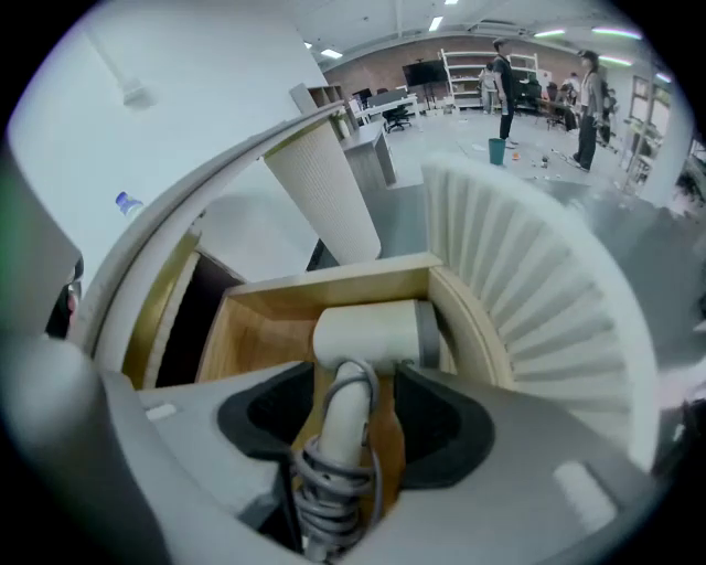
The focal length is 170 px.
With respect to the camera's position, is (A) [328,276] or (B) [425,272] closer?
(B) [425,272]

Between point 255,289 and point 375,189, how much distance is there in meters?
1.59

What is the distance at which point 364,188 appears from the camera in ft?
4.71

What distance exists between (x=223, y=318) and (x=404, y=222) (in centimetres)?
117.5

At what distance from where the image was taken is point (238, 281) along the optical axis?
21.0 cm

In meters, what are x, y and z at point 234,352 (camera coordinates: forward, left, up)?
(0.196, 0.171, -0.101)

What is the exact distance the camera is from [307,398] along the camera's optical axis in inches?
3.26

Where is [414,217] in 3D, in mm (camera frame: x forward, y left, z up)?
(1118, -427, 460)

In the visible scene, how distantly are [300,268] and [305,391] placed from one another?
1.04m

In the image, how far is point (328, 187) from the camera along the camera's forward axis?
567mm

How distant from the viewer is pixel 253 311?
22.9cm

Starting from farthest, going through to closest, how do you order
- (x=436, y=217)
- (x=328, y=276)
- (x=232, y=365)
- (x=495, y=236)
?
1. (x=232, y=365)
2. (x=328, y=276)
3. (x=436, y=217)
4. (x=495, y=236)

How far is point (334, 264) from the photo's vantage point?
43.69 inches

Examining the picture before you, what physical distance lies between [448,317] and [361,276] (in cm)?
7.5

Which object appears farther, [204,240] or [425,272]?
[204,240]

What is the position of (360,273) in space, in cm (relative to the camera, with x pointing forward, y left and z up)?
(13.3, -0.4, 0.7)

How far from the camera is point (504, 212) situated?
0.05 meters

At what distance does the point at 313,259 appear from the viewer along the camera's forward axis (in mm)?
1139

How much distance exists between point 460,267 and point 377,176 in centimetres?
155.4

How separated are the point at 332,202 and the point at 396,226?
64.0 centimetres

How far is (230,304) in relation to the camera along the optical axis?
201 mm

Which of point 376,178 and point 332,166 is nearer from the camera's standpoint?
point 332,166

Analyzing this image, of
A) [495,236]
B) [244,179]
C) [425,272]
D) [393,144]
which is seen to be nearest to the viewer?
[495,236]
